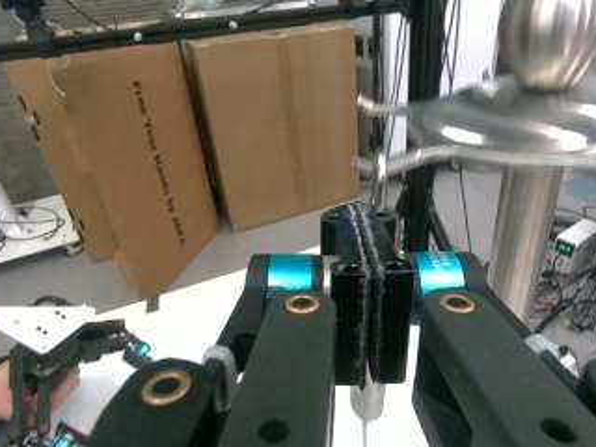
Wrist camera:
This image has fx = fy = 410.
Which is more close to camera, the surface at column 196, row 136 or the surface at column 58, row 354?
surface at column 58, row 354
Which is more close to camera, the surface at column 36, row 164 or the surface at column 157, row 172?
surface at column 157, row 172
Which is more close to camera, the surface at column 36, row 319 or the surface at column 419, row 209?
surface at column 36, row 319
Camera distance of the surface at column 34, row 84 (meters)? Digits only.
1.48
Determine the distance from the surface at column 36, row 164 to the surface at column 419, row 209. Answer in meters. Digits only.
2.51
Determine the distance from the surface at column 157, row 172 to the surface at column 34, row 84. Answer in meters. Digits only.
0.51
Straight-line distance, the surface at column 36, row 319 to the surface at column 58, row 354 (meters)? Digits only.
0.05
